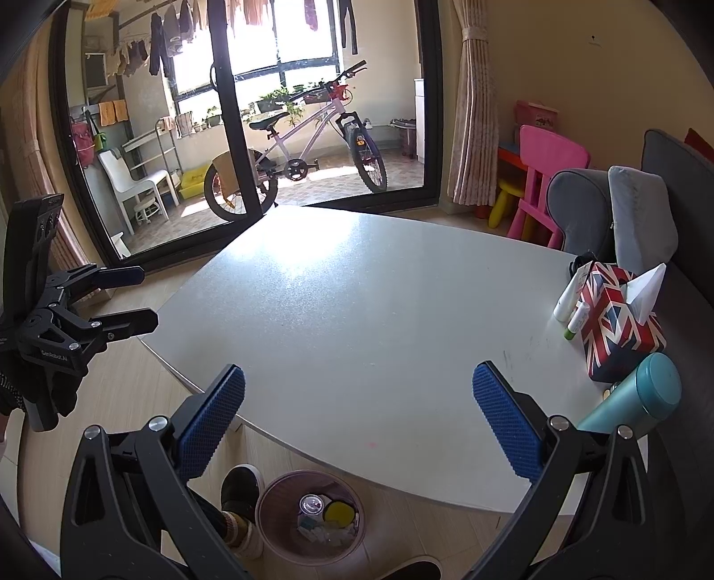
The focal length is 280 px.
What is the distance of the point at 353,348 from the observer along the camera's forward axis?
14.85 inches

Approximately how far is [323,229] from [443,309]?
0.355 meters

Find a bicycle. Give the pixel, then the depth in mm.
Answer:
(304, 156), 1582 mm

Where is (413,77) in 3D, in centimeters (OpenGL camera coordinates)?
(58.2, 217.7, -216.3)

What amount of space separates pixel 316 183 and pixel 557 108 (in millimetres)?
1876

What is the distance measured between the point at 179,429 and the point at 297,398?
0.272 m

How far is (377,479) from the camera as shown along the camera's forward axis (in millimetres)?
240

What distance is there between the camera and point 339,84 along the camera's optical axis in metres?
1.363

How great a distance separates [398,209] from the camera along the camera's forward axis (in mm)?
1649

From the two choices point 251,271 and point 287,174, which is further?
point 287,174

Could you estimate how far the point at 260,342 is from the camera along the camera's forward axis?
1.301ft

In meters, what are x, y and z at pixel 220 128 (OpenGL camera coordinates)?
(-1.475, 1.741, -2.332)

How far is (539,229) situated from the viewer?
3.946ft

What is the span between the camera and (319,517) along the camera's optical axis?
0.494 meters

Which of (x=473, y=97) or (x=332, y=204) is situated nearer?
(x=473, y=97)

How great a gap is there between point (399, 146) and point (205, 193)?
6.538ft

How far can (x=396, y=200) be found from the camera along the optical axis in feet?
5.314

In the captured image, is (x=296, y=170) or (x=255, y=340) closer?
(x=255, y=340)
